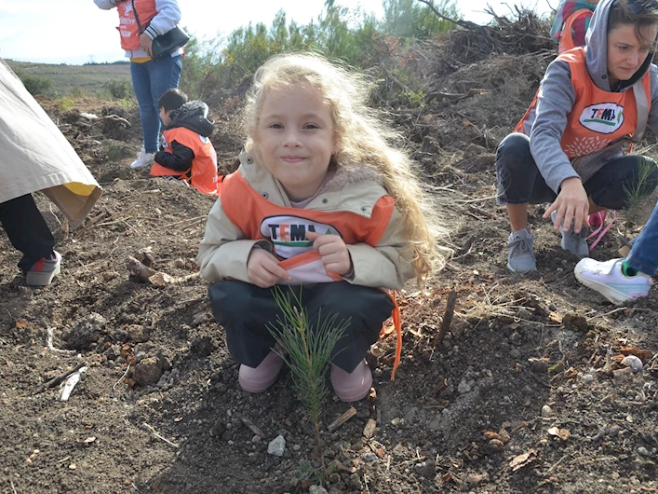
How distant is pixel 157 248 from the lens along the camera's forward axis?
3.45 meters

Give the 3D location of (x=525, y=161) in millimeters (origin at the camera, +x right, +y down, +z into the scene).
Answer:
(1030, -447, 2806)

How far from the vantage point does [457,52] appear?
7.45 metres

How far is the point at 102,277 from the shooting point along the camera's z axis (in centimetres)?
306

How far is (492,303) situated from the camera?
2.40 m

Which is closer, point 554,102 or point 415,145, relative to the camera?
point 554,102

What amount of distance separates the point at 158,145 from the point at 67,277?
301 centimetres

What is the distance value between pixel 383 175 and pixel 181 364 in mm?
1204

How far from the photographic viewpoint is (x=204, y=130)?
4.79 meters

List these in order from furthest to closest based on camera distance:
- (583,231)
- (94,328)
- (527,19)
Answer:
1. (527,19)
2. (583,231)
3. (94,328)

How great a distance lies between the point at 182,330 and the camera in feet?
8.28

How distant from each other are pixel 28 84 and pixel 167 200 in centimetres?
912

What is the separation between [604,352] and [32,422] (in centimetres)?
214

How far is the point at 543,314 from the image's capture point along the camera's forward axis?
7.45 ft

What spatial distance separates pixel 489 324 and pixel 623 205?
4.28 ft

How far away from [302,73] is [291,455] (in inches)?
52.6

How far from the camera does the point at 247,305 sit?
1912mm

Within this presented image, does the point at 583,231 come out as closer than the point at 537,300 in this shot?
No

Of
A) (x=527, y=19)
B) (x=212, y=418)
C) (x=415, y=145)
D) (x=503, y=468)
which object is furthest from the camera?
(x=527, y=19)

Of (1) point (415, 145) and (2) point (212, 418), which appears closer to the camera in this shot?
(2) point (212, 418)

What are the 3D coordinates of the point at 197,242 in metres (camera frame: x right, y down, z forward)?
(-0.86, -0.03, 3.51)

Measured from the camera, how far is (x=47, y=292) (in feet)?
9.66

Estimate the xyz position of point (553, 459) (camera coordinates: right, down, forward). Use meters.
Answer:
(0.70, 0.66, 1.67)
